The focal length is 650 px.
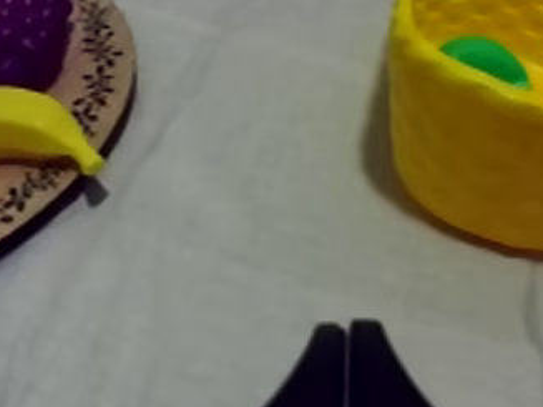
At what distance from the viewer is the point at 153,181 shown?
0.336 meters

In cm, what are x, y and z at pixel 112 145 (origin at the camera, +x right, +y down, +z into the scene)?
(-8.9, -3.2, 34.9)

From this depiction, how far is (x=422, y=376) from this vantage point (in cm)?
27.7

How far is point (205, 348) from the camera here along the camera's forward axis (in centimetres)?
27.6

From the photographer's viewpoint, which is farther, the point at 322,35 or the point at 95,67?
the point at 322,35

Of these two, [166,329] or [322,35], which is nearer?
[166,329]

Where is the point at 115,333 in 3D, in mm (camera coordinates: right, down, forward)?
(-70, 56, 275)

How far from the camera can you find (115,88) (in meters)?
0.359

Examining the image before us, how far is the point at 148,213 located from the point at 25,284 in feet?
0.239

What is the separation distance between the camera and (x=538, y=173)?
27.8cm

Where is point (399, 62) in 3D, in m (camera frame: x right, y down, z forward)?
(0.059, -0.066, 0.292)

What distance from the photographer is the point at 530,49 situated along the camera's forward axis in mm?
441

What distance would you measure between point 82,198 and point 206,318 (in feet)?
0.308

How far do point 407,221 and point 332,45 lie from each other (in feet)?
0.513

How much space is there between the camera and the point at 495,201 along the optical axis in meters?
0.304

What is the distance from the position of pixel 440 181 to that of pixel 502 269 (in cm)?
5.9

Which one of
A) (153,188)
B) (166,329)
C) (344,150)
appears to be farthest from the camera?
(344,150)

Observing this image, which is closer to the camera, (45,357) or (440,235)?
(45,357)

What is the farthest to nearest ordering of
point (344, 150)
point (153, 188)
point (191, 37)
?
point (191, 37) > point (344, 150) > point (153, 188)

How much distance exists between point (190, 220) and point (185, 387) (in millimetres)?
91

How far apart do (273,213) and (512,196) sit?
0.120m

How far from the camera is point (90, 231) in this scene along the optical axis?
30.9 cm

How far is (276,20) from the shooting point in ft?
1.464
